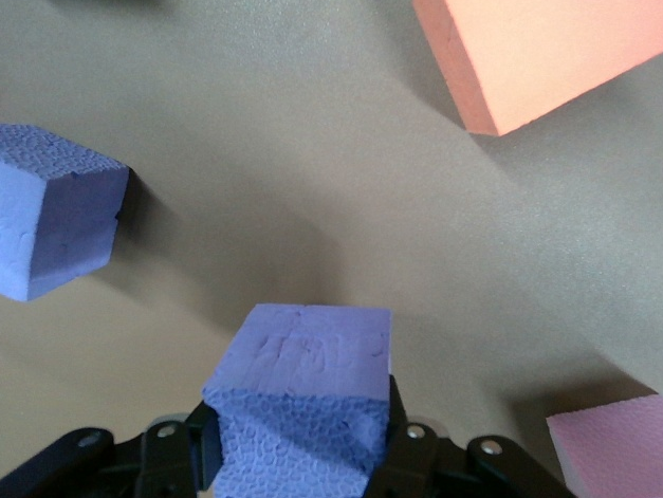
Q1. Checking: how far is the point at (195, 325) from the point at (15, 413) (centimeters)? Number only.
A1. 15.7

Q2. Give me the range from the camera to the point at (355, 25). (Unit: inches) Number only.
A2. 7.2

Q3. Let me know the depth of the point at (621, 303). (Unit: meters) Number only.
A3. 0.205

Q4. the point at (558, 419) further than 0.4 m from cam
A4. No.

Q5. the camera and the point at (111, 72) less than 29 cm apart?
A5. Yes.

